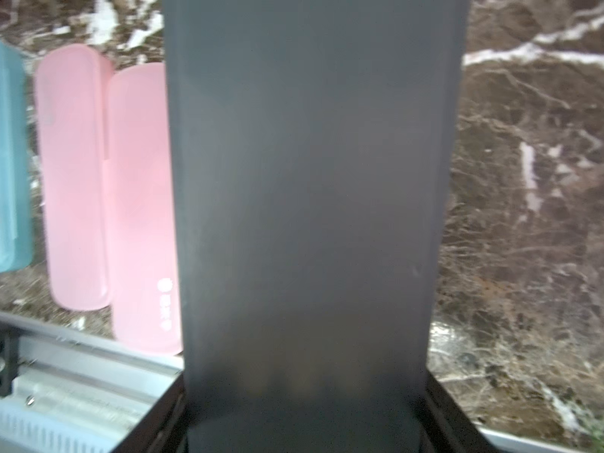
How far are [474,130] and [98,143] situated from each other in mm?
286

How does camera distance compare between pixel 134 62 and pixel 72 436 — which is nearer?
pixel 134 62

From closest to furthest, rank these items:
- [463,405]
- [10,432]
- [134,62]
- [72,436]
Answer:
[463,405] < [134,62] < [72,436] < [10,432]

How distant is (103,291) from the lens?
8.48 inches

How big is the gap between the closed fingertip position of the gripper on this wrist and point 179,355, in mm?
165

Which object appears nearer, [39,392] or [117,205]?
[117,205]

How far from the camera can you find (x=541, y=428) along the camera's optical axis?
0.532ft

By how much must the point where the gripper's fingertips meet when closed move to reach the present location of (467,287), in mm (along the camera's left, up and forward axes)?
(-110, 14, 74)

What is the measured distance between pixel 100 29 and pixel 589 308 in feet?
1.382

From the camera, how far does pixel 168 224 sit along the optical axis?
196mm

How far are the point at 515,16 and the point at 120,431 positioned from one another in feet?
0.862

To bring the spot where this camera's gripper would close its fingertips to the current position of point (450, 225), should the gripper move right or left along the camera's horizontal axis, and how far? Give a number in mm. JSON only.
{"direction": "right", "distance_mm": 99}

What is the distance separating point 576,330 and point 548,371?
0.028 m

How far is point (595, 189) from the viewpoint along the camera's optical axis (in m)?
0.152

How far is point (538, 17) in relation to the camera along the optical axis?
0.156 meters

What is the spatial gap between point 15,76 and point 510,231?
1.470ft

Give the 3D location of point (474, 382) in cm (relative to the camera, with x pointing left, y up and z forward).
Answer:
(-11.3, -9.5, 16.9)

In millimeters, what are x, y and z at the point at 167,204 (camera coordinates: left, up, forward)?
(105, 16, 196)

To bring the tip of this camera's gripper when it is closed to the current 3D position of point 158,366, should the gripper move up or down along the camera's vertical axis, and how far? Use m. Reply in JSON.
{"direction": "down", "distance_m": 0.067}

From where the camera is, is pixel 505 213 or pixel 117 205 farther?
pixel 117 205

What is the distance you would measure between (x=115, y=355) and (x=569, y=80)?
15.58 inches

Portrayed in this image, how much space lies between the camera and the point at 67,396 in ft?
0.817

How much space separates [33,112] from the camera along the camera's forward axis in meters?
0.250

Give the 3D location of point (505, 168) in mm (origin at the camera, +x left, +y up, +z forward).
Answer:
(-126, 34, 162)

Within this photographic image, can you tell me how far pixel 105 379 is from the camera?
0.240 m

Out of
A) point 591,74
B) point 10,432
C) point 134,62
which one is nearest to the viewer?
point 591,74

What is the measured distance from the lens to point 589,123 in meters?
0.152
